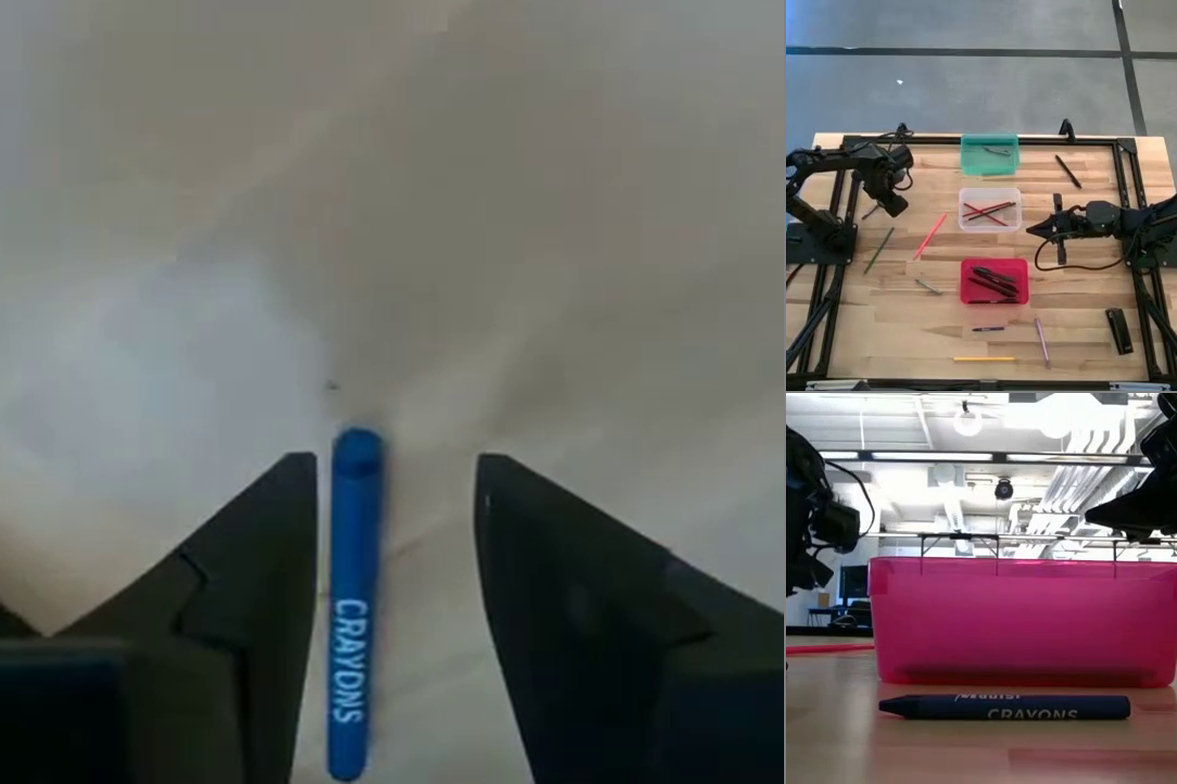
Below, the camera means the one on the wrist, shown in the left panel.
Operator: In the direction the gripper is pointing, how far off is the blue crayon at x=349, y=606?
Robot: 1.3 cm
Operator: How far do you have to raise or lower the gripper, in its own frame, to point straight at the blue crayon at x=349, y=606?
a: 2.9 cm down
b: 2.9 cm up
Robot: a
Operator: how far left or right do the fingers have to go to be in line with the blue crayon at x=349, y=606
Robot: 0.8 cm left
